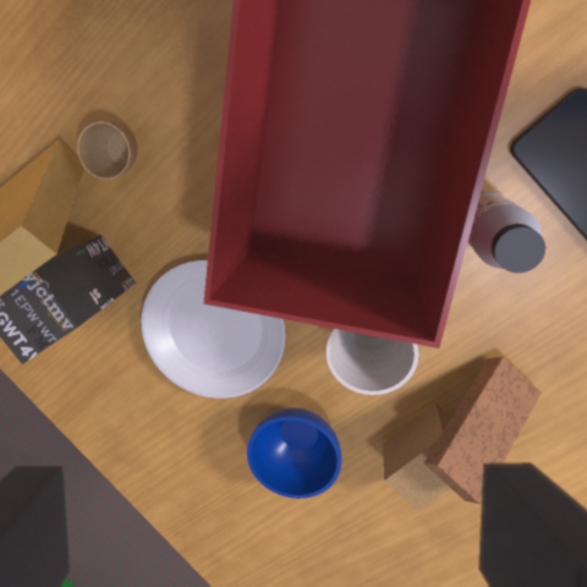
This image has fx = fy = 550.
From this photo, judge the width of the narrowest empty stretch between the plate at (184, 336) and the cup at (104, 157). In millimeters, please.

Around 94 mm.

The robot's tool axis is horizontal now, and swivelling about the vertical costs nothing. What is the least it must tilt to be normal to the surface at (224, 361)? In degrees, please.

Around 90 deg.

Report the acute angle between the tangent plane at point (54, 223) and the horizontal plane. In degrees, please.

Around 90 deg.

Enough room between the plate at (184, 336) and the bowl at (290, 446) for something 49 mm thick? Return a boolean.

False

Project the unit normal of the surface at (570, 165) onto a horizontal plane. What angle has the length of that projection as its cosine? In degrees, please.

Around 90 deg.

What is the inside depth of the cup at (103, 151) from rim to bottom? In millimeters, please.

Around 36 mm.

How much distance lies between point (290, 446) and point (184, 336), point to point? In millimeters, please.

Around 155 mm.

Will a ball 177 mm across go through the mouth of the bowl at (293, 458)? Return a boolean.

False

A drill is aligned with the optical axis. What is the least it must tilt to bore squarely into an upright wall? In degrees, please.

Around 70 deg.

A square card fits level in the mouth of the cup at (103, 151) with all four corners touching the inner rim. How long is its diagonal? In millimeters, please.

Around 44 mm.

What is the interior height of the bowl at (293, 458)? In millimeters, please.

Around 43 mm.

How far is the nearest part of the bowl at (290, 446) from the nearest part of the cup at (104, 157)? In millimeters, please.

Around 253 mm.

